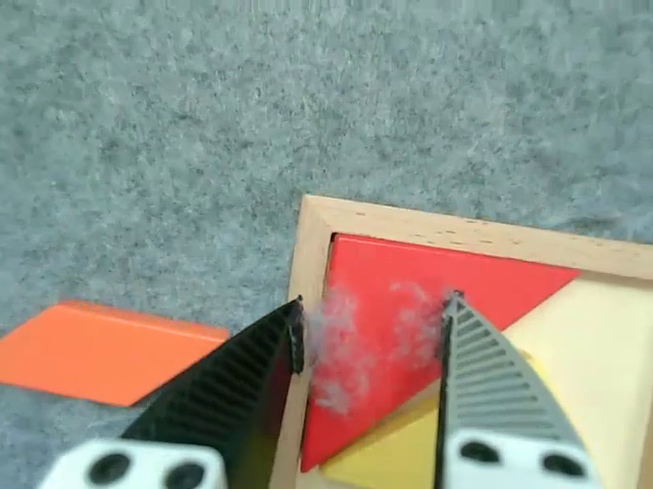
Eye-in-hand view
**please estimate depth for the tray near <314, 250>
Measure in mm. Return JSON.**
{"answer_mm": 134}

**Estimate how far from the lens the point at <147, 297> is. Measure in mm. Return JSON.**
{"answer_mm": 137}

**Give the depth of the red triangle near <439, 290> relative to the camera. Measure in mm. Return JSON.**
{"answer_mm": 130}

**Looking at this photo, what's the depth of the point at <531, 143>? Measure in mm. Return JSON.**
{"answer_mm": 137}

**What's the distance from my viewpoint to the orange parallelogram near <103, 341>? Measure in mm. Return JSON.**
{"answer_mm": 128}

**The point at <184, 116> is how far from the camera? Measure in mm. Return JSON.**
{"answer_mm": 136}

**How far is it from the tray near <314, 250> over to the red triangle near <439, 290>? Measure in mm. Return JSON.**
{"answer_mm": 37}

